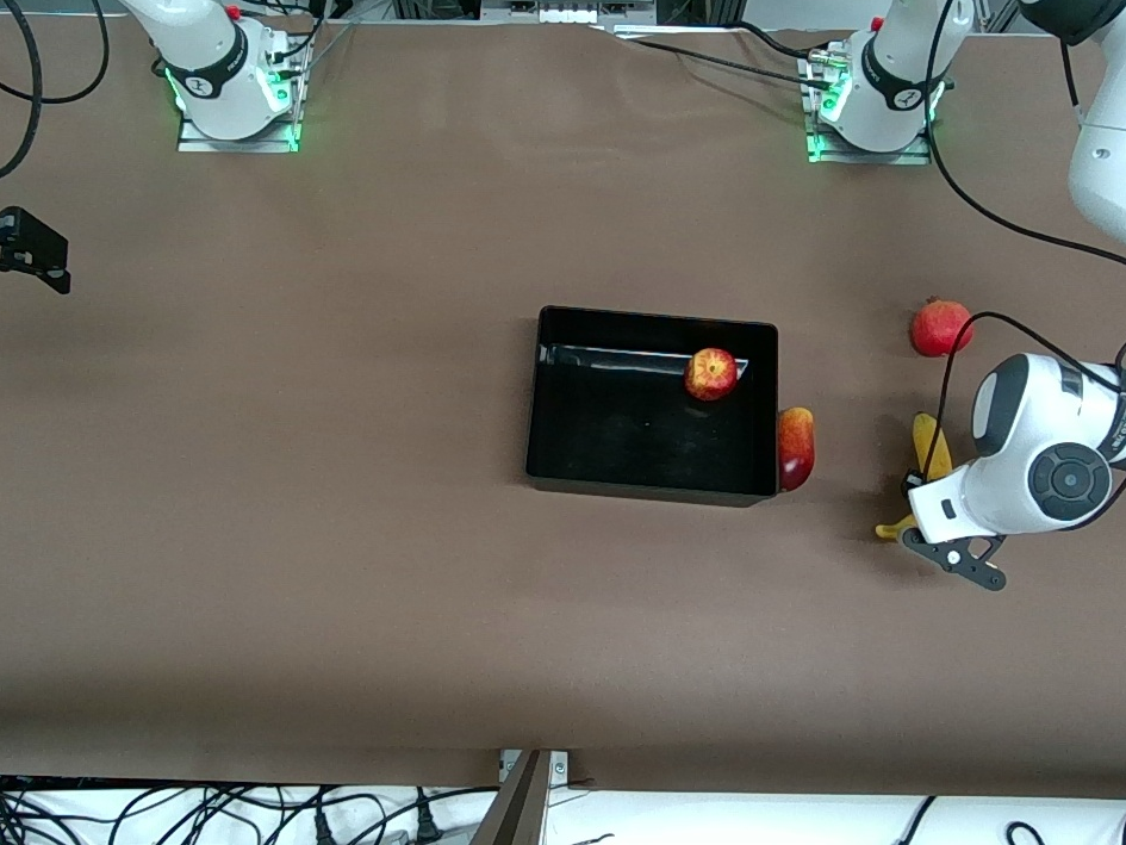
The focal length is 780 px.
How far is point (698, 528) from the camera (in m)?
1.062
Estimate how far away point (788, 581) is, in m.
1.036
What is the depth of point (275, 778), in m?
0.963
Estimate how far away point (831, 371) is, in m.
1.131
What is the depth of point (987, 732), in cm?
97.9
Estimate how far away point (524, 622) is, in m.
1.023
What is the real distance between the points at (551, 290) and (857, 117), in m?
0.556
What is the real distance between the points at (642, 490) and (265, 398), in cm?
55.7
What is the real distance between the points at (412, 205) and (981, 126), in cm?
93.5
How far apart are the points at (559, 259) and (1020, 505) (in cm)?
71.2
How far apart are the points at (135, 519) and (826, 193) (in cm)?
113.2
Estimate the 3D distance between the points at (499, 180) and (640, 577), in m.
0.648
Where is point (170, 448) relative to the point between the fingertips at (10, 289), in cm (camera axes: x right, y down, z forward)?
-4.6, 16.1, 39.4
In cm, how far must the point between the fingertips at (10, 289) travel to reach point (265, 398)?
43.6
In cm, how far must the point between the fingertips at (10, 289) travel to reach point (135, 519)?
45.0
